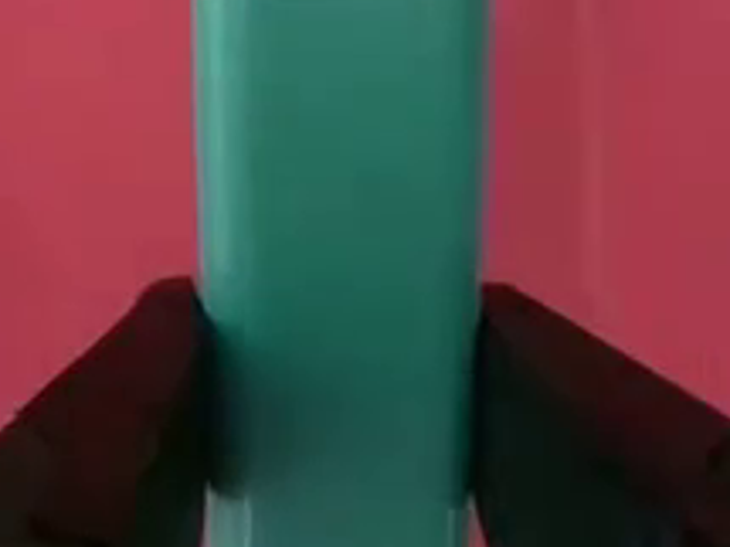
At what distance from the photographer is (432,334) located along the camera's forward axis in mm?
94

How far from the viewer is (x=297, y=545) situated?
0.10 metres

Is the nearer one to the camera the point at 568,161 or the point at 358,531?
the point at 358,531

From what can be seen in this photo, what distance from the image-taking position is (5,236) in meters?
0.18

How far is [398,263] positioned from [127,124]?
10.2 cm

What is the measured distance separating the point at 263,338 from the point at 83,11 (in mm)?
105

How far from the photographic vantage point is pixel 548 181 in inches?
7.32

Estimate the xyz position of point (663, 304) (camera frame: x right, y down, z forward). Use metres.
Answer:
(0.048, 0.004, 0.191)

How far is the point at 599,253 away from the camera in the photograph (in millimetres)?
189

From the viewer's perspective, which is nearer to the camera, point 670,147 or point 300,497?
point 300,497

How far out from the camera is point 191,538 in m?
0.09

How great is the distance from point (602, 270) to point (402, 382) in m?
0.10

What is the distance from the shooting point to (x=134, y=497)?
0.223 ft

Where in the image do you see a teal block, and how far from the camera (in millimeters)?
(341, 280), 92 millimeters

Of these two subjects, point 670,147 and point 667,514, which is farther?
point 670,147

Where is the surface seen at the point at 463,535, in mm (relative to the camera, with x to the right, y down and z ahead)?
(8, 22, 101)

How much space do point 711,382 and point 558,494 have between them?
0.395 ft

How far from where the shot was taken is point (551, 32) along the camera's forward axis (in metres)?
0.18
